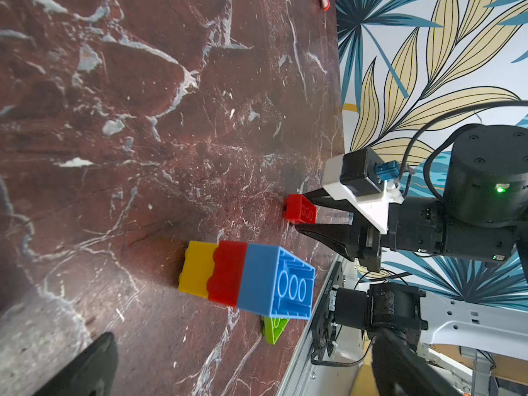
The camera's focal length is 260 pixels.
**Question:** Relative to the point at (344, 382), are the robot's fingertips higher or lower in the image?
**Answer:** higher

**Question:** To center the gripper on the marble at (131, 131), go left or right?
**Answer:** left

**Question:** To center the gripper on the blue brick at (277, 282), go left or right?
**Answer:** right

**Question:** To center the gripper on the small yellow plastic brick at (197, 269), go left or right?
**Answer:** left

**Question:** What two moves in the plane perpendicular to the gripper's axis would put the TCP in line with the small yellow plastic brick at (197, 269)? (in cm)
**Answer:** left: 3.0 cm and down: 2.8 cm

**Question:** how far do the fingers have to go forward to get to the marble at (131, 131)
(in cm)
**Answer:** approx. 8.8 cm

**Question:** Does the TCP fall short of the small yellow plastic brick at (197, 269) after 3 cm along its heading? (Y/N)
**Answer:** Y

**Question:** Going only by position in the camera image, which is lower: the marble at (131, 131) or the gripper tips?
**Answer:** the gripper tips

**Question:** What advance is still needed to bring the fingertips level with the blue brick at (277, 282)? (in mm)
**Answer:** approx. 38 mm

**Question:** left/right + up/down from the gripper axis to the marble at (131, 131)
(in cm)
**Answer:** left: 6.6 cm and up: 5.0 cm

